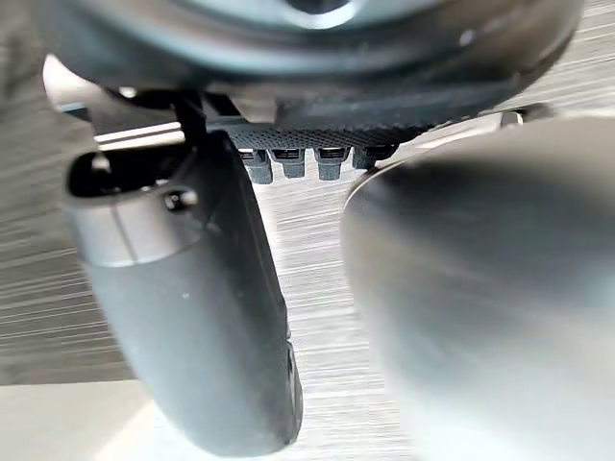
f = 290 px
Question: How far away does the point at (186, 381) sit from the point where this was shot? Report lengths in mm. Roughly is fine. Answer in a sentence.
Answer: Measured from the camera, the point at (186, 381) is 60 mm away.

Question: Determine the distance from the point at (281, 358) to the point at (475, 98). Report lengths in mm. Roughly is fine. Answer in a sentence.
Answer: The point at (281, 358) and the point at (475, 98) sit about 72 mm from each other.

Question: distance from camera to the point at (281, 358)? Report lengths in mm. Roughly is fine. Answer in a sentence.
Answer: The photo places the point at (281, 358) at a depth of 75 mm.

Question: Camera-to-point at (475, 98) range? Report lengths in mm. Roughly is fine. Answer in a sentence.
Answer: The point at (475, 98) has a depth from the camera of 54 mm.

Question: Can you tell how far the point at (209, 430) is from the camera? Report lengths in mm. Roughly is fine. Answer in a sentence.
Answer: In this image, the depth of the point at (209, 430) is roughly 69 mm.

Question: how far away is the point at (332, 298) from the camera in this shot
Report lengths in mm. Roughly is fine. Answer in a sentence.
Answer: The point at (332, 298) has a depth from the camera of 676 mm.

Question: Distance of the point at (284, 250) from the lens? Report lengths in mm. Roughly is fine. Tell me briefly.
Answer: The point at (284, 250) sits 668 mm from the camera.

